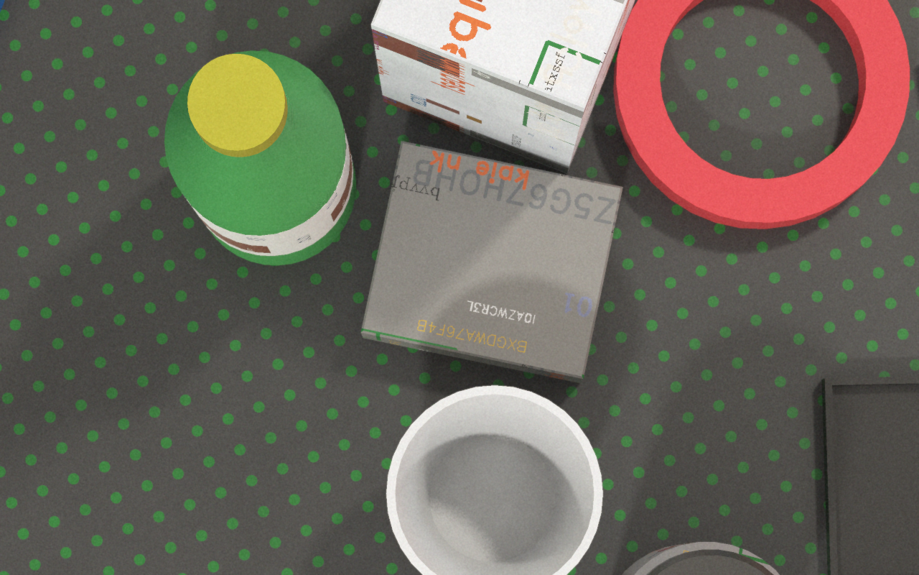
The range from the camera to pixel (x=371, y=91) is 1.30 m.
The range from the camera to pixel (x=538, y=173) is 1.27 m.
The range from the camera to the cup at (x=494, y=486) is 1.29 m.
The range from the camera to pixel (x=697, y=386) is 1.29 m.
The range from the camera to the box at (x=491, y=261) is 1.27 m.
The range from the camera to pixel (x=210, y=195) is 1.14 m.
